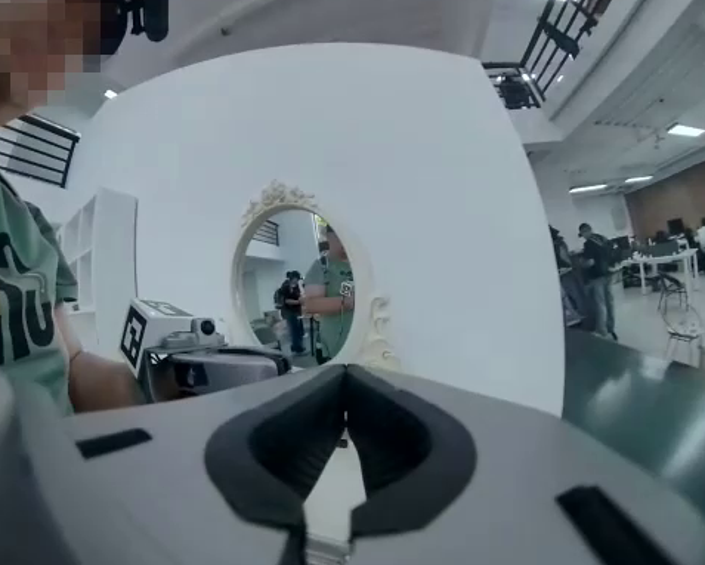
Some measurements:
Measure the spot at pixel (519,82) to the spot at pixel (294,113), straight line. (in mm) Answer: Around 3413 mm.
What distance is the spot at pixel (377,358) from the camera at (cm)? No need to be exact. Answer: Around 66 cm.
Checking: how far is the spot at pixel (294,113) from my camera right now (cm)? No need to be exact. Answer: Around 72 cm.
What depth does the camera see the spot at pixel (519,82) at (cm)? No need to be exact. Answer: Around 189 cm.
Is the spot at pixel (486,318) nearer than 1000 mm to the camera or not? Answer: Yep.
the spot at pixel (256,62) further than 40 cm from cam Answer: Yep.
